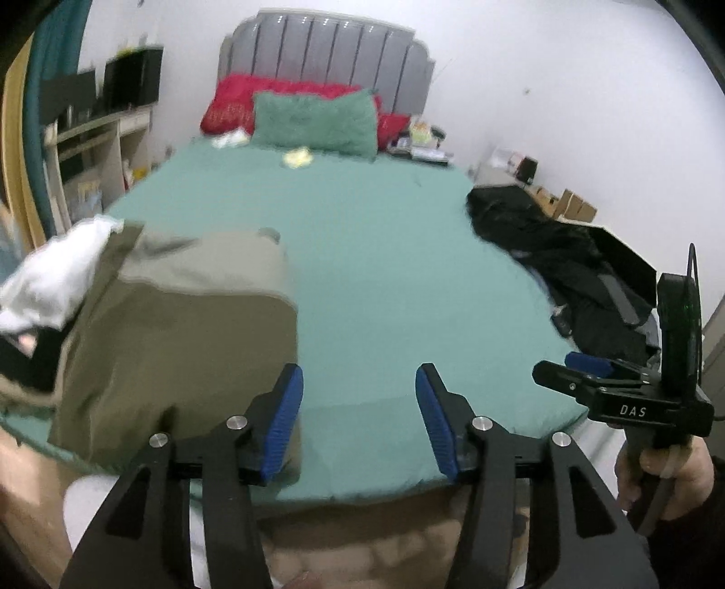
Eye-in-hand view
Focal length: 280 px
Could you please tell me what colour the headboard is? The headboard is grey.
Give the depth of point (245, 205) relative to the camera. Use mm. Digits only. 656
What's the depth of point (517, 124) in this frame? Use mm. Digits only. 1920
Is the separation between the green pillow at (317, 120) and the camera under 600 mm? no
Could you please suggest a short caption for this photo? Clothes laid on a bed
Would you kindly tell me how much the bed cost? I'm afraid the photo can't tell me what the bed cost.
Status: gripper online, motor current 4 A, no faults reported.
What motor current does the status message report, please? 4 A
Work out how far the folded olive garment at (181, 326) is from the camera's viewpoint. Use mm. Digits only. 237
